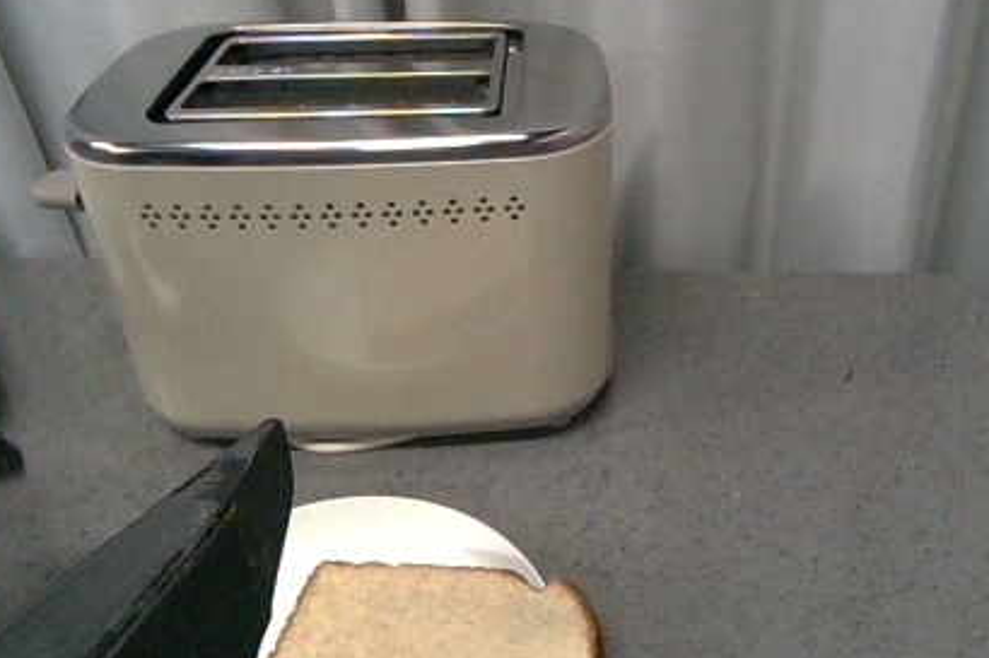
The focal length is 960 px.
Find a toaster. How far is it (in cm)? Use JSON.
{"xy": [353, 218], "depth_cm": 42.0}
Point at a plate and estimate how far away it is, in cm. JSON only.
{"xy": [389, 531], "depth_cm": 44.0}
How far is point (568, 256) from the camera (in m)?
0.449
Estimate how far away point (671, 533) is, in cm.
45.1
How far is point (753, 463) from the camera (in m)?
0.490
